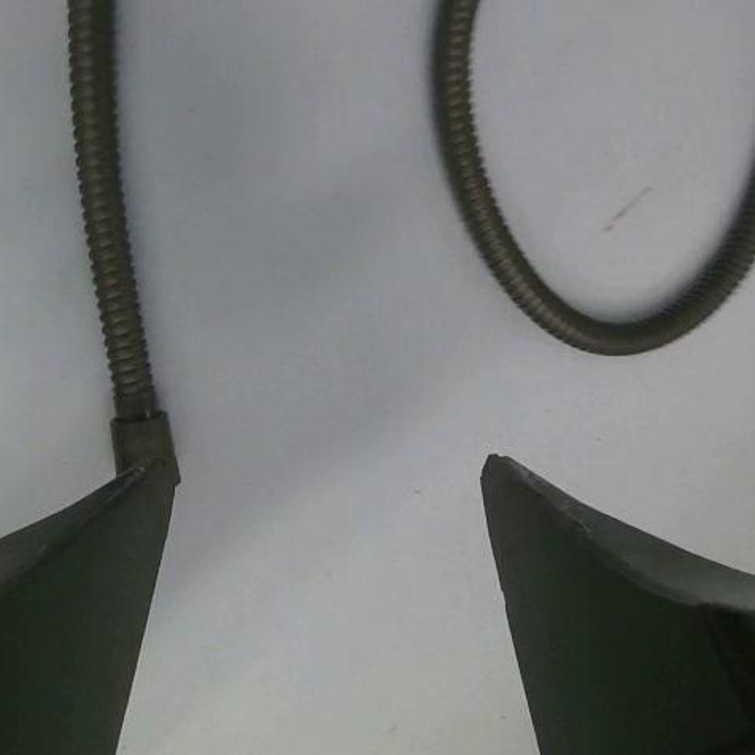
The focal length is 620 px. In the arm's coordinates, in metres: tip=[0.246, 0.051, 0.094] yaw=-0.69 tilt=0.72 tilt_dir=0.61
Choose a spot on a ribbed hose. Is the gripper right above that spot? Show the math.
Ribbed hose: pixel (604, 337)
Spot straight below the gripper: (276, 391)
Error right in the image ≈ 0.132 m
Error up in the image ≈ 0.017 m
Image right, in the arm's axes = (cos(yaw), sin(yaw)) = (cos(-0.69), sin(-0.69)) = (0.771, -0.637)
Image up, in the arm's axes = (-sin(yaw), cos(yaw)) = (0.637, 0.771)
Move = error right × image right + error up × image up = 0.132 × (0.771, -0.637) + 0.017 × (0.637, 0.771) = (0.113, -0.071) m
Target = tip + move = (0.246, 0.051) + (0.113, -0.071) = (0.359, -0.020) m
Length of the move = √(0.113² + (-0.071)²) = 0.133 m
Lined up (within 0.02 m)? 0.133 ≥ 0.02, so no
